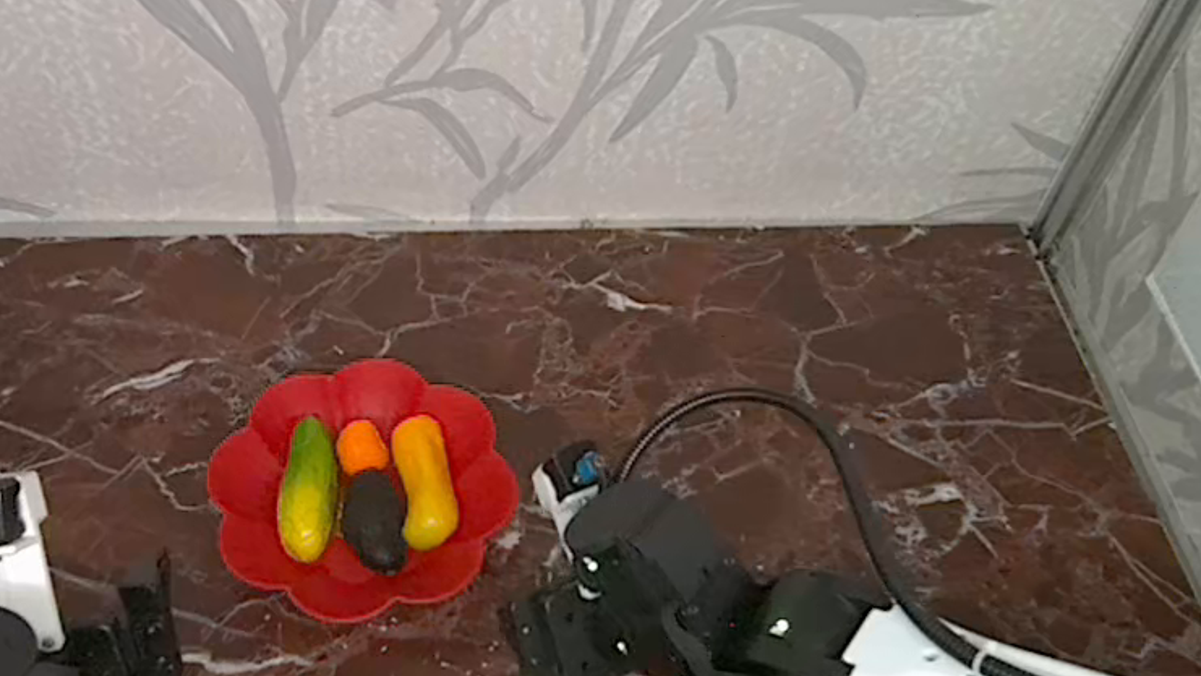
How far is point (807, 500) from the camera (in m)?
1.039
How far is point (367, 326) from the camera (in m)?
1.156
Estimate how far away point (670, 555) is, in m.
0.627
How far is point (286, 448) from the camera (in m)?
1.022
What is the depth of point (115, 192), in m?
1.244
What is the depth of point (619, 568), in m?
0.639
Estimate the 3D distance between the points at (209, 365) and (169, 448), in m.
0.099
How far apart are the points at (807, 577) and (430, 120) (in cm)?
68.5
